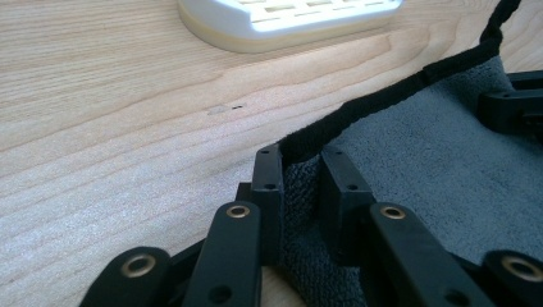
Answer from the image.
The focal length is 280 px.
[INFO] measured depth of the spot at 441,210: 10.9 centimetres
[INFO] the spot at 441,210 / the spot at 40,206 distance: 14.3 centimetres
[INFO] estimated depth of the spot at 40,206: 9.0 centimetres
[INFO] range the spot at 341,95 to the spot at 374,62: 4.6 centimetres
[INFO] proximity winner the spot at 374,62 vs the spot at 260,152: The spot at 260,152
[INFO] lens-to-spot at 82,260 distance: 8.5 centimetres
